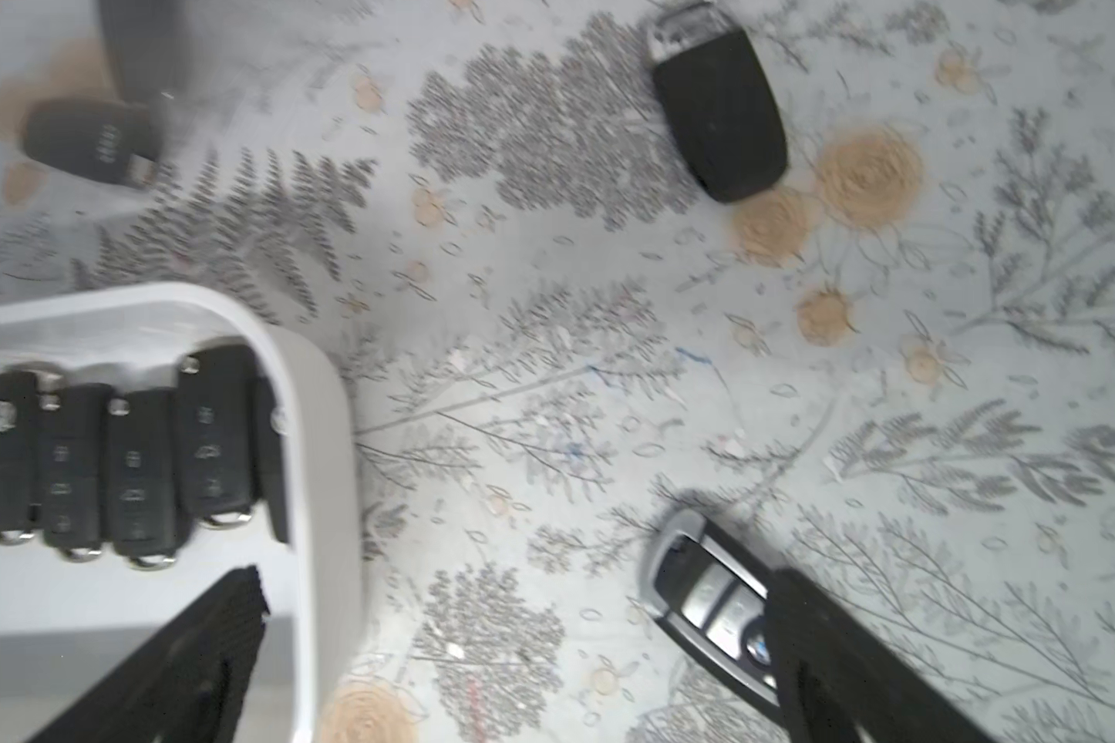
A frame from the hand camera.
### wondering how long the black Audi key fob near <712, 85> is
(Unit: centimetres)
7.7

